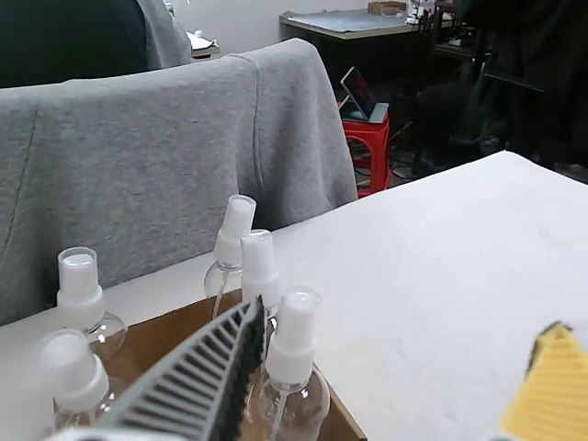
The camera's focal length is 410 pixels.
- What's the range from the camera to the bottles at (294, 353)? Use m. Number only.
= 0.19
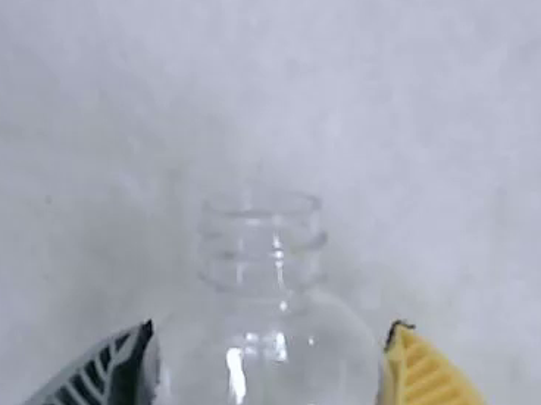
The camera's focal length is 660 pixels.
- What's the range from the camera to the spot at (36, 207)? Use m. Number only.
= 0.13
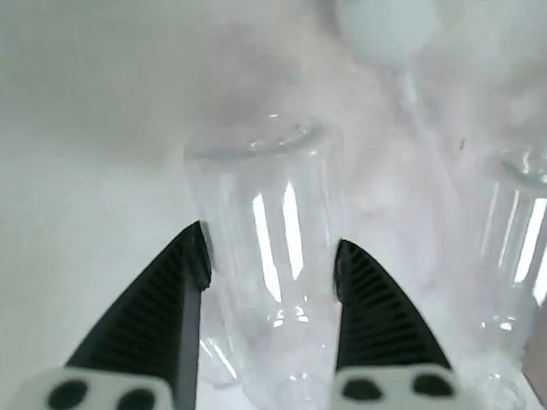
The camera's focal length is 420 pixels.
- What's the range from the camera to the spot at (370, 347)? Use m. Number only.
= 0.09
